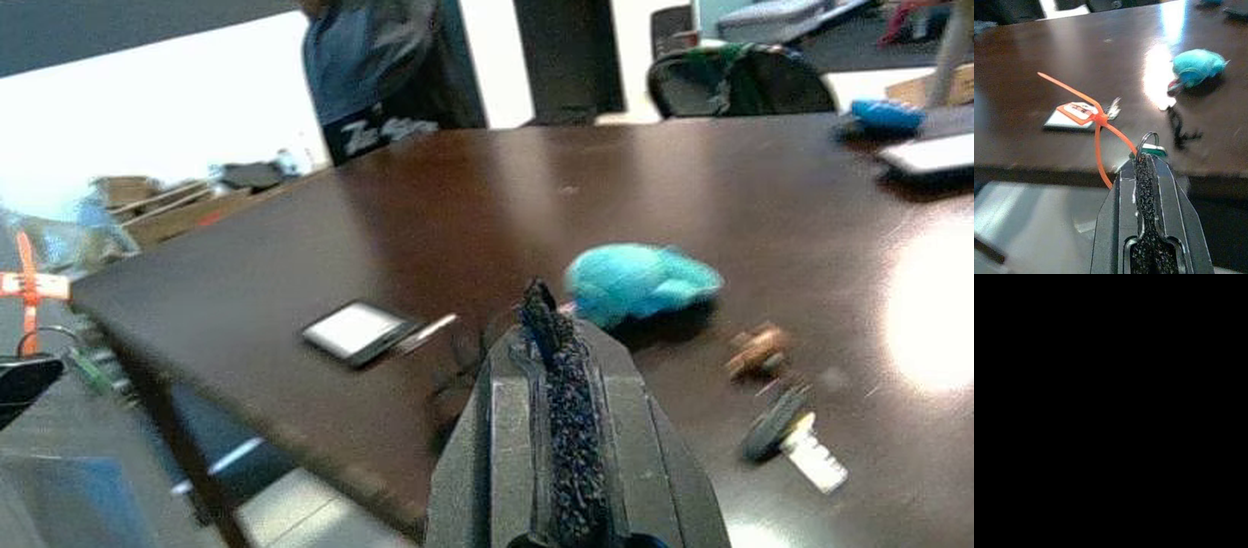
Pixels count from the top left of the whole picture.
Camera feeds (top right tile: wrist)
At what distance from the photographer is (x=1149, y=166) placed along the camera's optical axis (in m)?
0.093

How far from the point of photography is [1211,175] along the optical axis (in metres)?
0.265

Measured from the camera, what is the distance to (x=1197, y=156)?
287 millimetres

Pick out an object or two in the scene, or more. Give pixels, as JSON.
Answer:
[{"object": "metal key ring", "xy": [1148, 140]}, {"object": "white card", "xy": [1077, 114]}, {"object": "orange zip tie", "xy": [1097, 132]}]

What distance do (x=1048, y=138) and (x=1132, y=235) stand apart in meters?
0.321

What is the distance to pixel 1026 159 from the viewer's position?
344mm

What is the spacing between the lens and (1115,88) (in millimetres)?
433

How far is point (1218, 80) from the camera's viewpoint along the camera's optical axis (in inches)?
15.05

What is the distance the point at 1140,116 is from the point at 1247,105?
0.154 metres

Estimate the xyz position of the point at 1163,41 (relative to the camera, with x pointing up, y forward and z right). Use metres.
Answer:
(0.226, 0.544, 0.125)

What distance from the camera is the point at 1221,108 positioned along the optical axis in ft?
1.099

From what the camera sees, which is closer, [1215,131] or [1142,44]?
[1215,131]

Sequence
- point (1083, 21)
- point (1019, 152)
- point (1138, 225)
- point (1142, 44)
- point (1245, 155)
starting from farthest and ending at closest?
point (1083, 21)
point (1142, 44)
point (1019, 152)
point (1245, 155)
point (1138, 225)

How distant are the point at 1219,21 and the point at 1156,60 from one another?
0.221m

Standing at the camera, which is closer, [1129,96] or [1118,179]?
[1118,179]

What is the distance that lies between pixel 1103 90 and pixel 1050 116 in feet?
0.358

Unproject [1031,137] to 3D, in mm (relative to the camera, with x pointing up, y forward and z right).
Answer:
(-1, 380, -128)

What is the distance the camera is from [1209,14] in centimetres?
60.2
